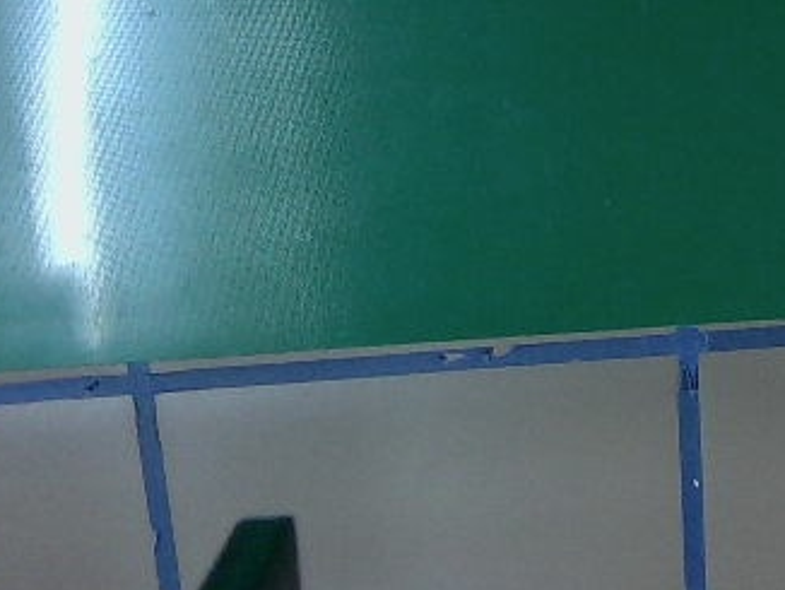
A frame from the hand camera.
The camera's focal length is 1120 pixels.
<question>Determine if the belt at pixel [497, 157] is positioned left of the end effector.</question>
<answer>Yes.</answer>
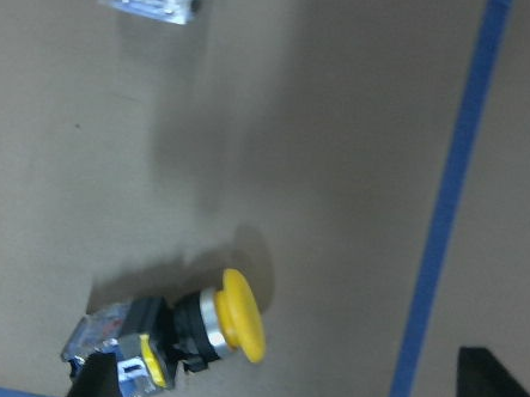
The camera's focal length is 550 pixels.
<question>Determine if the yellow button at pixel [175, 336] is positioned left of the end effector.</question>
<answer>Yes.</answer>
